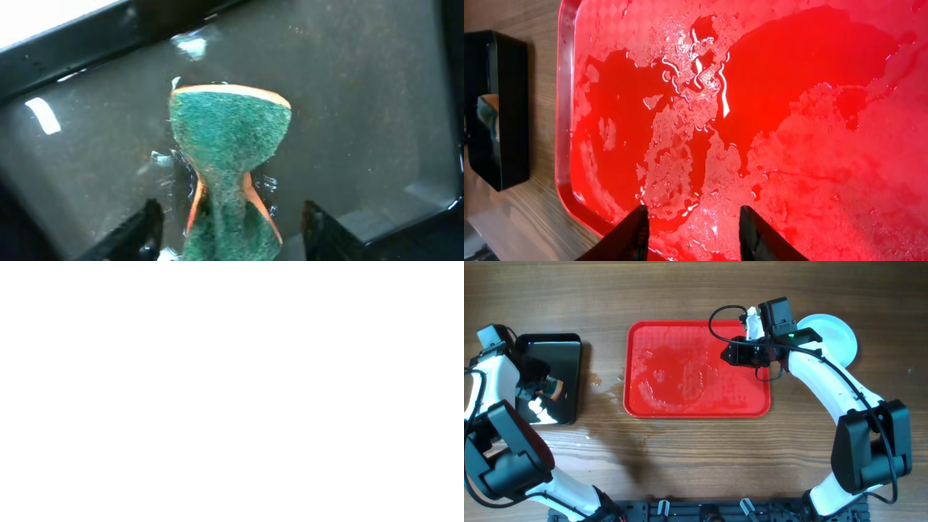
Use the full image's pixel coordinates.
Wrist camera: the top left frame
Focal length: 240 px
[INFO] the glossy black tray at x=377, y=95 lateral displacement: Right: 8.6 centimeters.
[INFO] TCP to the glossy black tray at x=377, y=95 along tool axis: 6.3 centimeters.
